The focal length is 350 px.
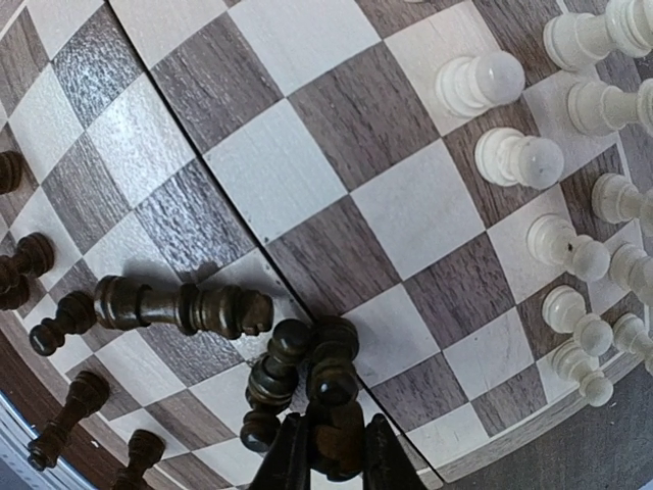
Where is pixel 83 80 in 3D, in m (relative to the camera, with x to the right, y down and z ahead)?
(-0.077, -0.050, 0.080)

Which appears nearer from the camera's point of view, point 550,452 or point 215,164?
point 215,164

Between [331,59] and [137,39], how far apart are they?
0.057 metres

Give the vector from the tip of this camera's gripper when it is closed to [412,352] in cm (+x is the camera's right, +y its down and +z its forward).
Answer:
(2.5, -1.8, 1.6)

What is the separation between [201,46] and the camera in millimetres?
79

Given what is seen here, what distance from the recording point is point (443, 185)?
92mm

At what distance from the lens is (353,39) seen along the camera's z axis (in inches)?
3.14

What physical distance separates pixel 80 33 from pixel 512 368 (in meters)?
0.189

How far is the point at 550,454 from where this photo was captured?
0.558ft

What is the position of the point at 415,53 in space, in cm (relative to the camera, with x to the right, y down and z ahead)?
(2.2, -5.0, 8.1)

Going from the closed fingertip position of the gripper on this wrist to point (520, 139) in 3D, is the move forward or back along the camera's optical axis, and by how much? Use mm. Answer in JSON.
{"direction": "back", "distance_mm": 20}

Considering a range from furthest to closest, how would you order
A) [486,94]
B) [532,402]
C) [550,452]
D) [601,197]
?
[550,452] > [532,402] > [601,197] > [486,94]

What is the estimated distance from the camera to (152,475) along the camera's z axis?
0.137m

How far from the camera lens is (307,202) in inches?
3.66

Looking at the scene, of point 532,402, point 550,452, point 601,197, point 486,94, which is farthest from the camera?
point 550,452

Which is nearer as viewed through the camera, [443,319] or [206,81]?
[206,81]

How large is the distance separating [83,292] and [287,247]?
8.0cm

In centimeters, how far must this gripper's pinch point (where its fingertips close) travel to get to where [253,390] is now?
2.7

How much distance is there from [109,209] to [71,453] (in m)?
0.226

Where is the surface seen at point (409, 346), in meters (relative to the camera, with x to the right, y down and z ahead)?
(0.025, 0.034, 0.108)

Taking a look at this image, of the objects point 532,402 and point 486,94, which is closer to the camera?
point 486,94

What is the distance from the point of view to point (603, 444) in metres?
0.173

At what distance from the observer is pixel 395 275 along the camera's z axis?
0.327 ft

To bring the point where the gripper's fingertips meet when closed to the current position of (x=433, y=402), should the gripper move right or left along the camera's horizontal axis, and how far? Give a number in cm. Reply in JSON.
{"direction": "right", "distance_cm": 3.6}

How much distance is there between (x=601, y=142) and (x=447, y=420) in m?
0.116

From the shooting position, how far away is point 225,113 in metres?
0.085
